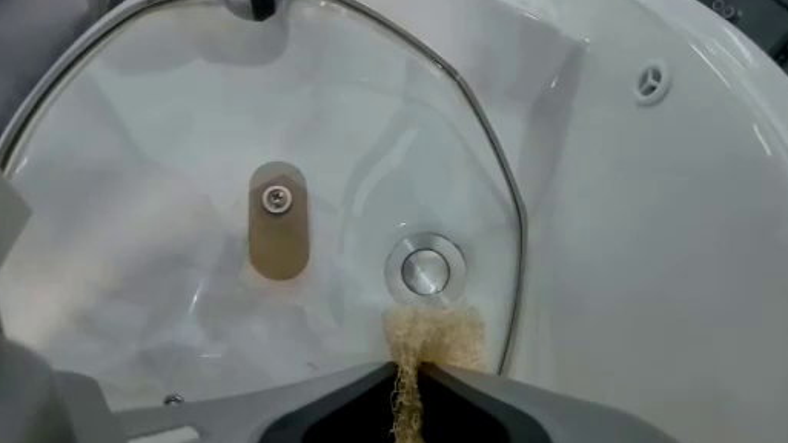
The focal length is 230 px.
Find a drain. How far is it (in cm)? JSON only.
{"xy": [423, 268], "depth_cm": 16.8}
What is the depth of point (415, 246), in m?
0.173
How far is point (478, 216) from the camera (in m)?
0.177
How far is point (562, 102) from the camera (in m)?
0.153
